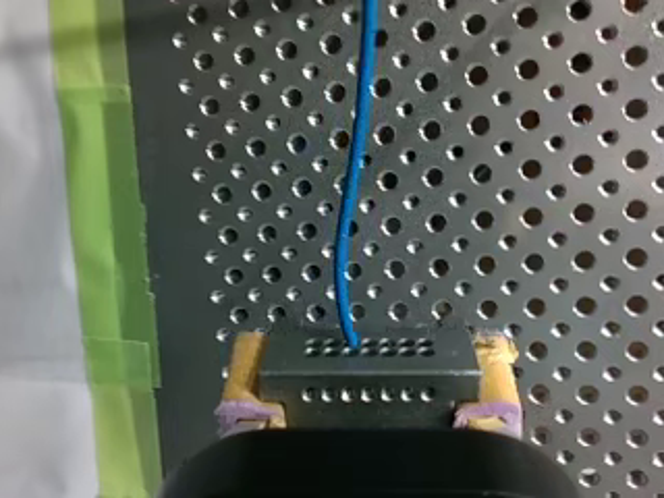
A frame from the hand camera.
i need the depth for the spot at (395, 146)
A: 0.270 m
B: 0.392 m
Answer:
A
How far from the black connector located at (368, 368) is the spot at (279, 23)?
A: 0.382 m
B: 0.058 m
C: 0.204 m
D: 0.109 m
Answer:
C
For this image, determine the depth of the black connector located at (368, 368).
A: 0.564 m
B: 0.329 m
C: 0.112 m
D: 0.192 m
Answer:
C
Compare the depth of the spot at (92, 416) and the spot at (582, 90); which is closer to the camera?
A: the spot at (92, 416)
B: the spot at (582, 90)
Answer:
B
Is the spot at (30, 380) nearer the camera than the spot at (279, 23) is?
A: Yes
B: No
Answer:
B
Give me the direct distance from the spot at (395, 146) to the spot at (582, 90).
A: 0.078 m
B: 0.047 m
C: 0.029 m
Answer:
A
